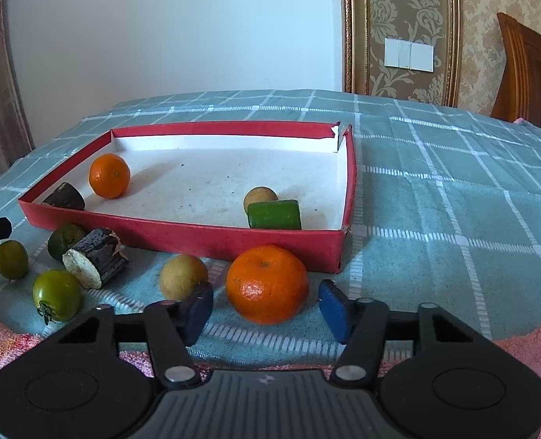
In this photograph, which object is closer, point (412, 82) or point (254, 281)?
point (254, 281)

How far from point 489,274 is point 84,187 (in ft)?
1.317

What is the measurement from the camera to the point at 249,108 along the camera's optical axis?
49.7cm

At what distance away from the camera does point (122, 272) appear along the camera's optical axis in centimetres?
18.7

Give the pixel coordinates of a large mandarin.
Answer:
(267, 283)

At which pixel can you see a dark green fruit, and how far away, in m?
(63,238), 0.183 m

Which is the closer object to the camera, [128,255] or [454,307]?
[454,307]

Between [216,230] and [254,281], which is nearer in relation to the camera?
[254,281]

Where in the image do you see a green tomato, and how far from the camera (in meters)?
[57,295], 0.141 meters

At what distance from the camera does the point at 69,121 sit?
86.1 centimetres

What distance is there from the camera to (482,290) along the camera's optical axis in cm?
15.5

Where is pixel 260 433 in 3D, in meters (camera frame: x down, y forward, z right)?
(0.037, 0.040, -0.002)

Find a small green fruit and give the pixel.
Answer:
(11,259)

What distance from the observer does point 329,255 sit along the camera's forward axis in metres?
0.171

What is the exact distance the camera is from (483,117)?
1.644 feet

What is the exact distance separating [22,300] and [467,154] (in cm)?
52.1

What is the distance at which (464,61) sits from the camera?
73.7cm

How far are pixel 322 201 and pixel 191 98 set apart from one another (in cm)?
51.2

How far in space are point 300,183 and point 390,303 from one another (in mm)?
148

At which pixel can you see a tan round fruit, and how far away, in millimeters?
(183, 276), 155 millimeters

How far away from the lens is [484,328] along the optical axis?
0.133 m

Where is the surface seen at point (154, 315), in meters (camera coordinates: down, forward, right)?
(0.030, 0.083, -0.036)
